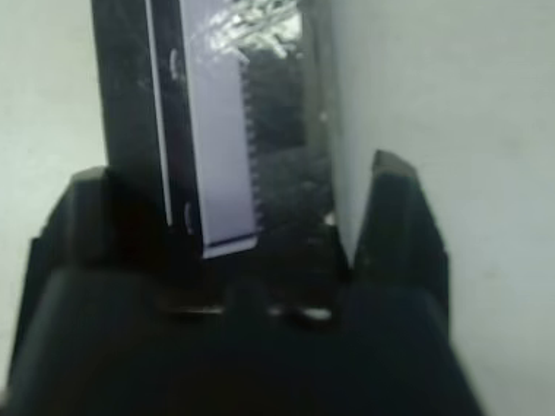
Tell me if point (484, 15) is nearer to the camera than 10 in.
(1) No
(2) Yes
(2)
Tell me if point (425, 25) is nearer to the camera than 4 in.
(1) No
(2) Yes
(1)
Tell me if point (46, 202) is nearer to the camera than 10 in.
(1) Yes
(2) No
(1)
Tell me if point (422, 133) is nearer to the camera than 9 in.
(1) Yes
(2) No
(1)
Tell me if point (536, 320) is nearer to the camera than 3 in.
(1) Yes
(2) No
(2)
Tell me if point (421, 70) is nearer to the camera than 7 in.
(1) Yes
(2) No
(1)
